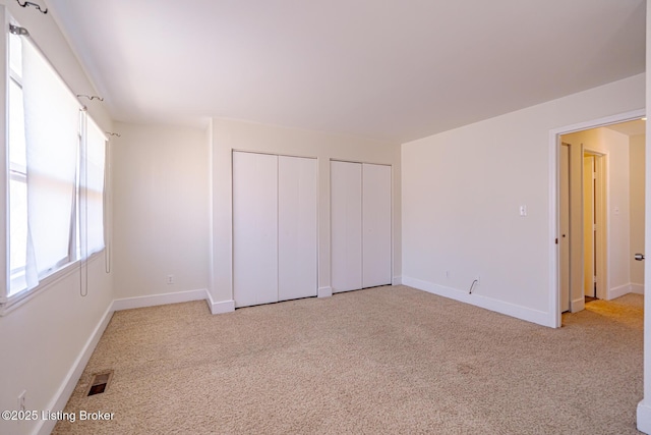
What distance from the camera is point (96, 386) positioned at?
2.15 metres

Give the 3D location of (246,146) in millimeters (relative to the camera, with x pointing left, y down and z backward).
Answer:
(1065, -962, -3930)

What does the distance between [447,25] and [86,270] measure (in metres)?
3.47

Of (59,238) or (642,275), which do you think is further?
(642,275)

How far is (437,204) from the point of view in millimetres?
4531

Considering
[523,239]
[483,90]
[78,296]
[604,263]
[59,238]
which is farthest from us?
[604,263]

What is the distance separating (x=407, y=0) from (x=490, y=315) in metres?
3.50

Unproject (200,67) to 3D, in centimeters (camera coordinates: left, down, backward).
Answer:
(105, -126, -245)

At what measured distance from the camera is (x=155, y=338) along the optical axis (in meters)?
2.98

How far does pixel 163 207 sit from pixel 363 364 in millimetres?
3393

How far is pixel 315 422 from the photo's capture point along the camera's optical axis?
5.83 ft

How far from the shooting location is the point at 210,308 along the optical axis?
3861 millimetres

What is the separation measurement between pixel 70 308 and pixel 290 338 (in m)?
1.83

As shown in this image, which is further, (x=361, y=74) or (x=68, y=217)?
(x=361, y=74)

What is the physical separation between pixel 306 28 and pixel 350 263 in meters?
3.50

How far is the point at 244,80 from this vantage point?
106 inches

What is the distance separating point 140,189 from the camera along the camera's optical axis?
157 inches

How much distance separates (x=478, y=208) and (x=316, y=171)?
234 cm

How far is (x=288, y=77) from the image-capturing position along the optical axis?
2627 millimetres

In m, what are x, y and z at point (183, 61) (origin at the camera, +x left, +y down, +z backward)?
(1.15, -1.26, -2.35)

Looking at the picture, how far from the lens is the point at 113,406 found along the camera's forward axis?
1936 mm

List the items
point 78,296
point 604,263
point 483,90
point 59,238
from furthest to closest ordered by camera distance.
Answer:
1. point 604,263
2. point 483,90
3. point 78,296
4. point 59,238

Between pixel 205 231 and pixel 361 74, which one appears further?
pixel 205 231
